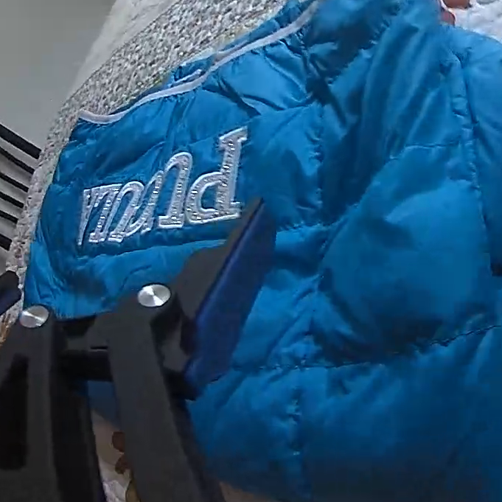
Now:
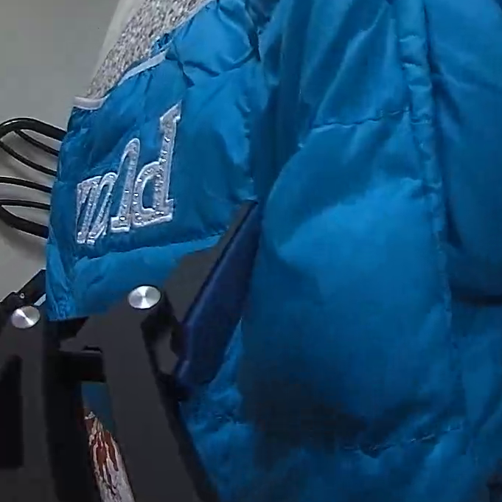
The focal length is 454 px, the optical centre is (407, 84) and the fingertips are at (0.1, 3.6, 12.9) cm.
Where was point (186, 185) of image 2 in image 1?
[256, 191]
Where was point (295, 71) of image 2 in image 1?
[378, 112]
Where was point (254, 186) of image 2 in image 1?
[322, 193]
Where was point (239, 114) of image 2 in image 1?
[308, 141]
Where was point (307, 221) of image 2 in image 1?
[403, 203]
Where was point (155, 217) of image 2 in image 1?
[218, 216]
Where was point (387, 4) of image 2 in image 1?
[442, 75]
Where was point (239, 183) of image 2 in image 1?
[309, 191]
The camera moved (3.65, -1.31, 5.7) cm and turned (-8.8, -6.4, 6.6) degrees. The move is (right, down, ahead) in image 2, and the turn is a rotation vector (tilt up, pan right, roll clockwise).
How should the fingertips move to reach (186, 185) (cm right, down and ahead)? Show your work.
In image 1: (256, 191)
Lens distortion: too large to triangulate
Depth ≈ 14.9 cm
Right of the camera ≈ -8.1 cm
Down from the camera ≈ 3.7 cm
Offset = (right, down, depth) - fingertips = (-8.1, 3.7, 14.9) - (0.1, 3.6, 12.9) = (-8.2, 0.1, 2.0) cm
Is that point where the fingertips would close? no
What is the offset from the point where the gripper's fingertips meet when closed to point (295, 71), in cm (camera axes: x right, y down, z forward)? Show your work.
In image 1: (378, 112)
Lens distortion: small
Corrected for the turn = (378, 112) rotated by (8.8, 6.4, -6.6) degrees = (428, 42)
Disparity in x = 428 - 295 = 133 px
Pixels from centre = 428 - 407 = 21 px
Depth = (focal length × move right - pixels from centre × move ahead) / disparity = (454 × 3.65 - 21 × 5.7) / 133 = (1657.1 - 119.7) / 133 = 1537.4 / 133 = 11.6 cm
Right of the camera = (x - centre x) × depth / focal length = (295 - 407) × 11.6 / 454 = -2.9 cm
Down from the camera = (y - centre y) × depth / focal length = (71 - 84) × 11.6 / 454 = -0.3 cm
Offset = (right, down, depth) - fingertips = (-2.9, -0.3, 11.6) - (0.1, 3.6, 12.9) = (-3.0, -3.9, -1.3) cm
Is that point where the fingertips would close? no
